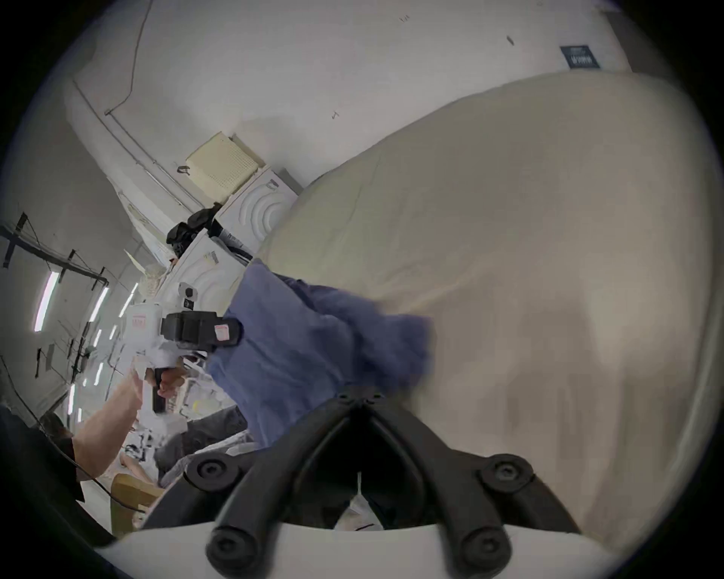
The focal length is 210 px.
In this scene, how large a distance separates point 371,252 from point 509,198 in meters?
0.178

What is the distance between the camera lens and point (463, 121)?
0.381m

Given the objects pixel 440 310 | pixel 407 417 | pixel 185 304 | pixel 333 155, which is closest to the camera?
pixel 407 417

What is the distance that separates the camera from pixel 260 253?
37.11 inches

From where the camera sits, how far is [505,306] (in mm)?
125

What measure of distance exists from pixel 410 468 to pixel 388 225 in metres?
0.281

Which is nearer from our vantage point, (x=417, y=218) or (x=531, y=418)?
(x=531, y=418)

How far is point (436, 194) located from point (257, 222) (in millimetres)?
1237

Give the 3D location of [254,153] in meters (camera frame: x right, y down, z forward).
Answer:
(-0.839, -1.066, 1.318)

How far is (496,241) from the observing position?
15.9cm

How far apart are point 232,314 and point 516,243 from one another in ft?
1.028

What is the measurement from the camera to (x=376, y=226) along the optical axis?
310 millimetres

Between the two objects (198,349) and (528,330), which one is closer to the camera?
(528,330)

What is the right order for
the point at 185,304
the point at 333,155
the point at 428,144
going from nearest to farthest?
the point at 185,304 → the point at 428,144 → the point at 333,155

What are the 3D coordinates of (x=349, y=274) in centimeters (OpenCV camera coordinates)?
(-1.6, -2.0, 28.0)

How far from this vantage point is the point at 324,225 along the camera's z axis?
0.482 meters

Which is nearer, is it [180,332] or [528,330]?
[528,330]

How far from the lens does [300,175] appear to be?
140.0 centimetres

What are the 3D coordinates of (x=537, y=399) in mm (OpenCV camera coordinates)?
(95, 60, 80)

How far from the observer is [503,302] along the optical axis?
5.02 inches

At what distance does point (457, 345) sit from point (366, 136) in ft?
4.033

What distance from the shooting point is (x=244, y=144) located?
1.251 m

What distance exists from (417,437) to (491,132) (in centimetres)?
43.9
